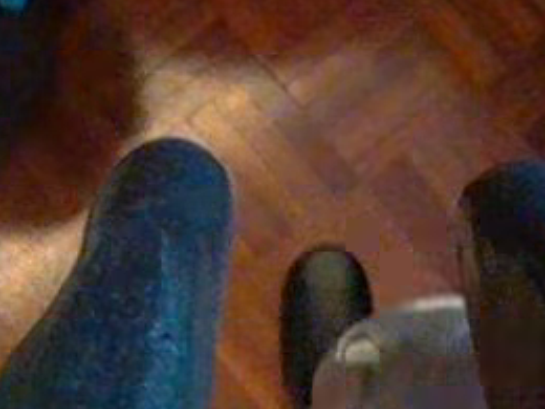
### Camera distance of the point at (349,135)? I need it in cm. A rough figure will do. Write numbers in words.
Sixty-seven centimetres

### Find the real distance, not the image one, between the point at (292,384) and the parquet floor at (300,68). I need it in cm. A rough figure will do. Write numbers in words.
Twenty-five centimetres

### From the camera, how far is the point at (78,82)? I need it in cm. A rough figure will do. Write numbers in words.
Sixty-seven centimetres

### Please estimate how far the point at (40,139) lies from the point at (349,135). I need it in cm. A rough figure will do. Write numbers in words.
Twenty-four centimetres

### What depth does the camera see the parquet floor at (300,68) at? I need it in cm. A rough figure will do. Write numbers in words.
Sixty-seven centimetres

